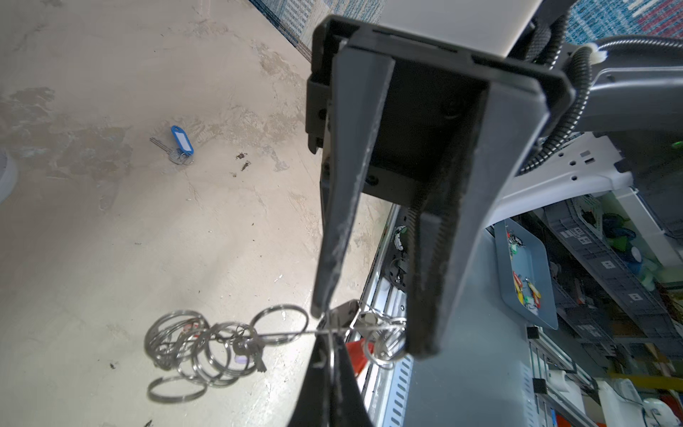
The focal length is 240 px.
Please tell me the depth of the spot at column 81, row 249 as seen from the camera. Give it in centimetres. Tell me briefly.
Its depth is about 26.5 cm.
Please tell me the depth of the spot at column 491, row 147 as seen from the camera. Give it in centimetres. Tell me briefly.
Its depth is about 7.1 cm.
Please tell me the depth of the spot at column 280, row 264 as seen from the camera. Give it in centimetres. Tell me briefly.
Its depth is about 37.6 cm.
